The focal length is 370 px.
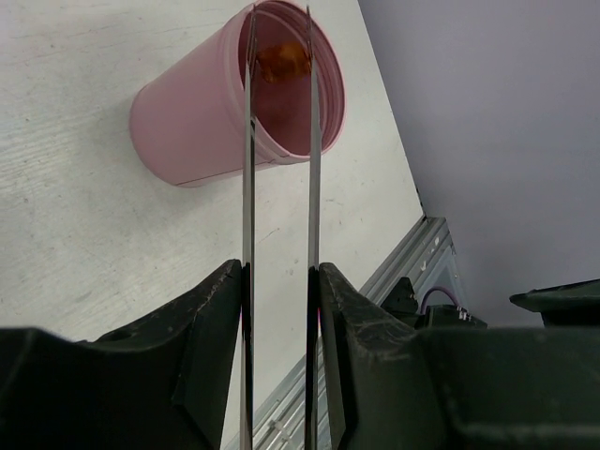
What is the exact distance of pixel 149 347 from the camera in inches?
2.45

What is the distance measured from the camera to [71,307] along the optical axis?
0.920ft

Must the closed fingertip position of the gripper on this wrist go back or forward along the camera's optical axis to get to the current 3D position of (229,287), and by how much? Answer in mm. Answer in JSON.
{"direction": "back", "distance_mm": 27}

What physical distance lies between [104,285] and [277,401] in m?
0.244

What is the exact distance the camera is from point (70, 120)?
285mm

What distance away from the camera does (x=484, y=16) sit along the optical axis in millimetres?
534

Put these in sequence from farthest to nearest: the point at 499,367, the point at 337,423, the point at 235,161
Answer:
the point at 235,161 → the point at 337,423 → the point at 499,367

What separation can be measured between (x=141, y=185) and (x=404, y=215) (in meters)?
0.461

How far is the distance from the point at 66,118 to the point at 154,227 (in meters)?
0.109

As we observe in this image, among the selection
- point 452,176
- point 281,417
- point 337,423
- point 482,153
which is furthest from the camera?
point 452,176

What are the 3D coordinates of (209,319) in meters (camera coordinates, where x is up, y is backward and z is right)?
(-0.023, -0.095, -0.022)

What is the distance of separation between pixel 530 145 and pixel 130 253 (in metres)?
0.608

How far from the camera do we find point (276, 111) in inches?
11.99

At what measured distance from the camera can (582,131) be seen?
537mm

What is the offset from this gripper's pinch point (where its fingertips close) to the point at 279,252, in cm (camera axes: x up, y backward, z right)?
(-1.2, -28.6, -1.0)

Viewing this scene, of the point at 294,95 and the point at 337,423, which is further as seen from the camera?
the point at 294,95

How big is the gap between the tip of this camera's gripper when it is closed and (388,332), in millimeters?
76

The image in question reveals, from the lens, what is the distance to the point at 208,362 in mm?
95

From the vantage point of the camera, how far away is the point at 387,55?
64.1 centimetres

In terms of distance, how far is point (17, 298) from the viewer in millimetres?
257

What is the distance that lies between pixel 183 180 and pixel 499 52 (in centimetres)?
51.2

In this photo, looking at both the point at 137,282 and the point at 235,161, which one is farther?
the point at 137,282

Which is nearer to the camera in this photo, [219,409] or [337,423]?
[337,423]

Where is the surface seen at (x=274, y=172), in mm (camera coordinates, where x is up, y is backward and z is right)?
(65, -435, -22)

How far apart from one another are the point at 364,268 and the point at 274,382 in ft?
0.715

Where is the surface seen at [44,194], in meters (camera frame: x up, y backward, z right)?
(0.025, -0.271, -0.185)

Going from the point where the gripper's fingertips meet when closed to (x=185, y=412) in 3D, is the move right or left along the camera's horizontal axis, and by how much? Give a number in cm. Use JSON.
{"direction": "left", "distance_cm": 1.7}
